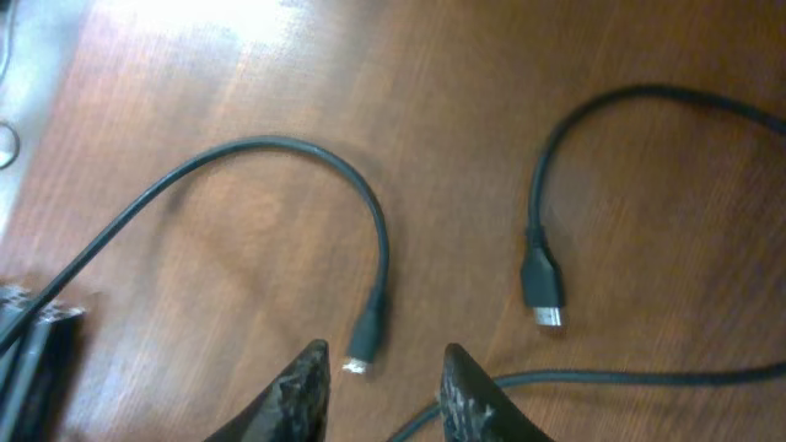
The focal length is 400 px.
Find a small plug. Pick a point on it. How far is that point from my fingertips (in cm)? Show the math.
Where the fingertips would meet: pixel (390, 362), depth ≈ 9.5 cm
Small plug: pixel (542, 281), depth ≈ 21.5 cm
Forward = object depth - fingertip depth = 21.5 - 9.5 = 12.0 cm
Right of the fingertips ≈ 8.1 cm
Down from the fingertips ≈ -0.1 cm
Total distance = √(forward² + right² + down²) = √(12.0² + 8.1² + (-0.1)²) = 14.5 cm
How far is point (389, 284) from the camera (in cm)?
22.5
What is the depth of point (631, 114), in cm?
22.7
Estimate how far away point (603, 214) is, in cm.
22.5
